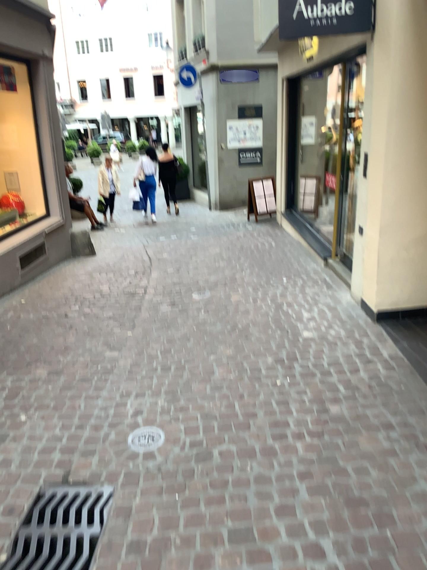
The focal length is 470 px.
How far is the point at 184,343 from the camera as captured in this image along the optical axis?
3834 millimetres

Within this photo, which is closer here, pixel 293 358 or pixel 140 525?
pixel 140 525

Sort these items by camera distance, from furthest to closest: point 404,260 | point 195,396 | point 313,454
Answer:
point 404,260 > point 195,396 > point 313,454

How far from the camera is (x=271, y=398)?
2906 millimetres

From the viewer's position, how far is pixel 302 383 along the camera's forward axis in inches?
121

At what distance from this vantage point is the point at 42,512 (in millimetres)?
2102

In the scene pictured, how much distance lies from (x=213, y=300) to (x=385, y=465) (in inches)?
111

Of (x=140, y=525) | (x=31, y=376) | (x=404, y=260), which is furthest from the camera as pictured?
(x=404, y=260)

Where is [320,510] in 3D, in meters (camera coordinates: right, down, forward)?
(0.46, 0.98, 2.00)

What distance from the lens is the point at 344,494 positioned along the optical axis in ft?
6.82

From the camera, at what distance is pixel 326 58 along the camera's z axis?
4137 mm

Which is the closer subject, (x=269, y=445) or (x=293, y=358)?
(x=269, y=445)

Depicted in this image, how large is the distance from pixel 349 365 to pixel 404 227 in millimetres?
1232

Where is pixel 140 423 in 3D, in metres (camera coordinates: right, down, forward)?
(-0.42, 0.83, 2.73)

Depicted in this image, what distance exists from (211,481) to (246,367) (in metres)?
1.19

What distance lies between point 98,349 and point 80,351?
5.4 inches

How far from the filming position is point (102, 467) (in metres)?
2.37

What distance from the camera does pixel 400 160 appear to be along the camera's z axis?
3.57 metres

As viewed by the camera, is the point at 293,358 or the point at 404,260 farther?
the point at 404,260

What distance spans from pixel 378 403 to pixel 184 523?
1404 millimetres

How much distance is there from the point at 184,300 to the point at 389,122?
2548 millimetres

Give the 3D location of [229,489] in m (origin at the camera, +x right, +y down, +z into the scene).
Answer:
(0.08, 0.96, 2.16)

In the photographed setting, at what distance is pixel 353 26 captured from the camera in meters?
3.72
